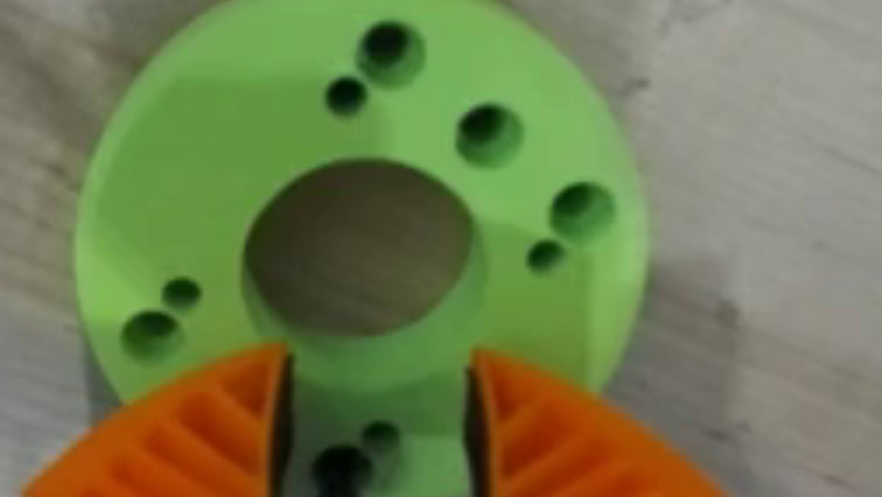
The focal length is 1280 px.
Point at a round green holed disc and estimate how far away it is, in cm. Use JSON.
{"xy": [355, 61], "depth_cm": 20.0}
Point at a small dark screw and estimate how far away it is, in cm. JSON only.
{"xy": [341, 467], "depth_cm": 21.5}
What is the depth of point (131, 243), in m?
0.207
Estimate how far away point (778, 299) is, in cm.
22.2
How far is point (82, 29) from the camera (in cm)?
20.0
